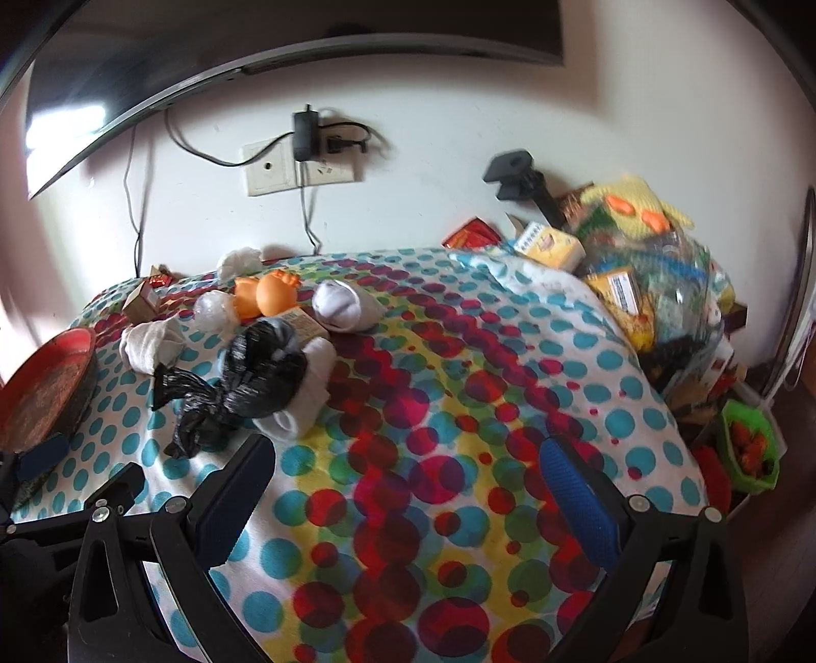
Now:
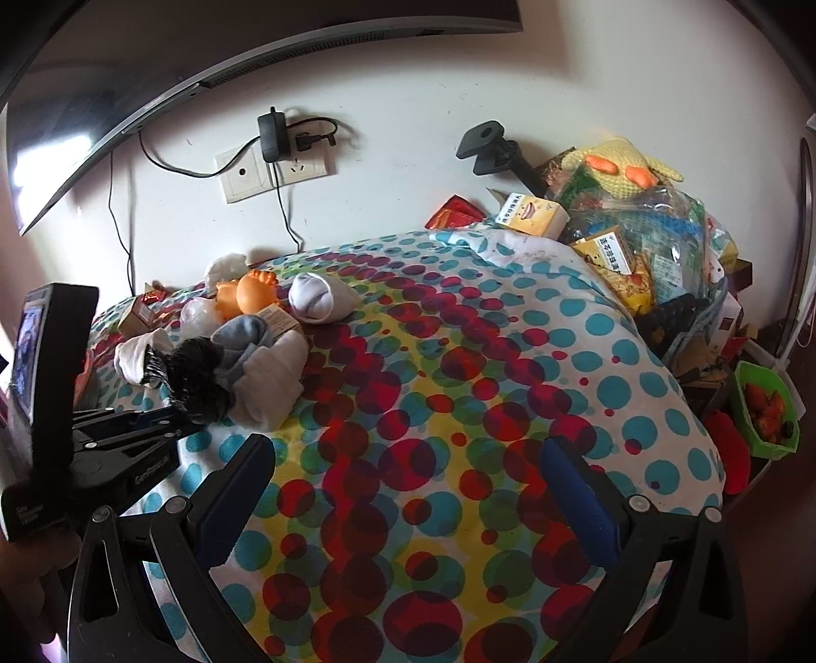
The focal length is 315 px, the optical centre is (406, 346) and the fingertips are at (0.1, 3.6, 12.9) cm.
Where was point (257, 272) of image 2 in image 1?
[281, 272]
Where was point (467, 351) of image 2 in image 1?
[489, 374]
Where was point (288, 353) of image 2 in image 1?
[317, 361]
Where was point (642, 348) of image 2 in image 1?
[646, 384]
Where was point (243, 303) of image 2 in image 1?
[262, 302]
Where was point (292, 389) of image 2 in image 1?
[320, 398]
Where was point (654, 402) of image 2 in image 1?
[654, 434]
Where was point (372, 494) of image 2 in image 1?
[403, 506]
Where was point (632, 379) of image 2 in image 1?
[636, 413]
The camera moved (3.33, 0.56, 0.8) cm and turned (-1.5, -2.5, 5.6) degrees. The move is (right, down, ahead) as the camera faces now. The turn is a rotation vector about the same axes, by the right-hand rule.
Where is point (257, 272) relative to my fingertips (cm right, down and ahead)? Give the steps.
In image 1: (281, 272)
Lens distortion: too large to triangulate
Estimated depth ~ 29.9 cm
Right of the camera ~ -15.7 cm
Down from the camera ~ -7.8 cm
From the fingertips = (right, down, depth) - fingertips = (-15.7, -7.8, 29.9) - (0.1, 3.6, 12.9) = (-15.8, -11.4, 17.0) cm
Between the fingers? no
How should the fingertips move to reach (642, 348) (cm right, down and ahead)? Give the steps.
In image 1: (646, 384)
Lens distortion: too large to triangulate
Estimated depth ~ 19.4 cm
Right of the camera ~ 18.3 cm
Down from the camera ~ 0.1 cm
From the fingertips = (right, down, depth) - fingertips = (18.3, 0.1, 19.4) - (0.1, 3.6, 12.9) = (18.2, -3.5, 6.5) cm
Between the fingers? no
